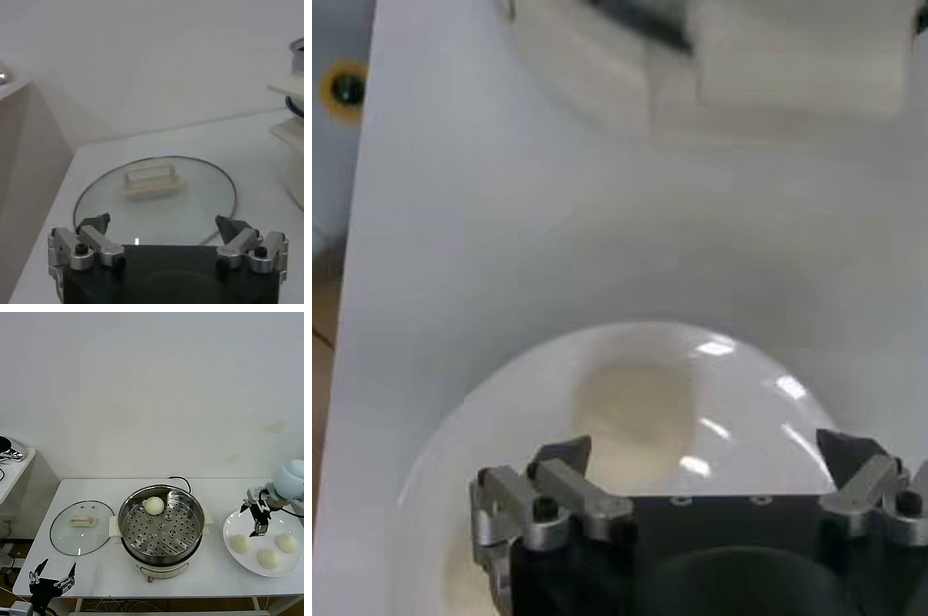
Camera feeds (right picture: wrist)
how far away is the plate seen at (762,418) from the camera in this shot
[millimetres] Number only. -> 373
how far away is point (681,335) from the camera in this shot
[millimetres] Number only. -> 359
how far away is point (868,111) from the camera in this shot
[millimetres] Number only. -> 198
how far away is point (619,556) from the camera in this shot
[millimetres] Number only. -> 144
how far away is point (364,236) from the camera in this shot
[millimetres] Number only. -> 366
how far away is point (322,195) from the camera in this shot
[millimetres] Number only. -> 866
Where along the depth axis is point (662,412), counting from the camera? [millimetres] Number only. -> 371
What depth does the camera see point (518,146) at? [millimetres] Number only. -> 376
